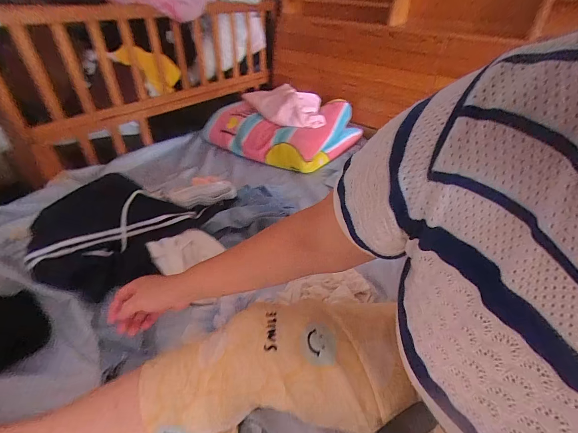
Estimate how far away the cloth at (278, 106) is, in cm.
120.6
